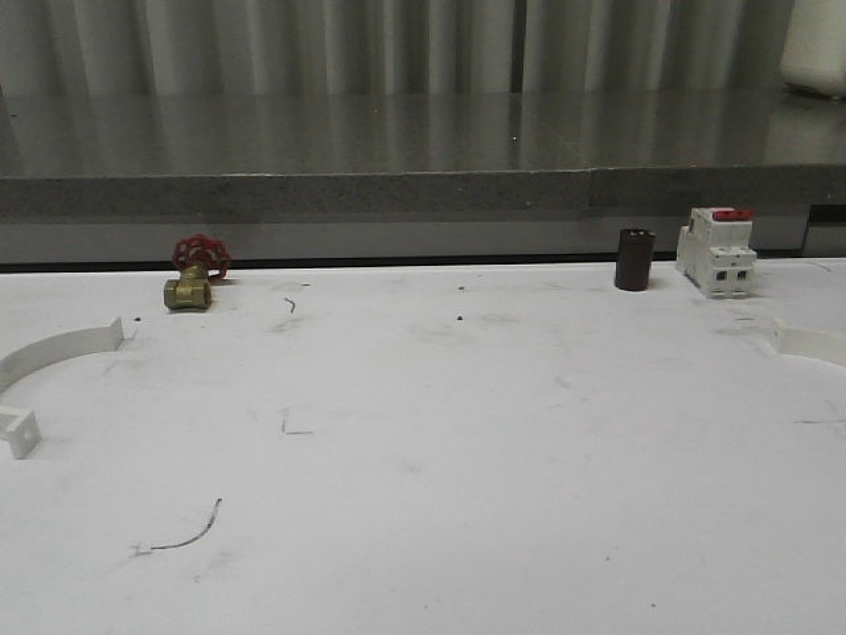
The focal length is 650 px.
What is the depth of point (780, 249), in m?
0.670
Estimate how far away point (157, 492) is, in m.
0.356
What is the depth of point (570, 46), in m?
1.256
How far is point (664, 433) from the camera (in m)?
0.400
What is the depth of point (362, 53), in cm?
124.6
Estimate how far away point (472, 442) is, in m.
0.393
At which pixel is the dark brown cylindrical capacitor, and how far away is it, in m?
(635, 248), 0.575 m
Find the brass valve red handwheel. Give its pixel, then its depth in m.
(202, 259), 0.600 m
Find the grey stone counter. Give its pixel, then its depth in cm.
(86, 154), 132.6 cm
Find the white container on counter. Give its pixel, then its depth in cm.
(813, 54), 101.4 cm
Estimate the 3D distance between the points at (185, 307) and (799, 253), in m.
0.605
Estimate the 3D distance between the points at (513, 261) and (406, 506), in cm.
37.2
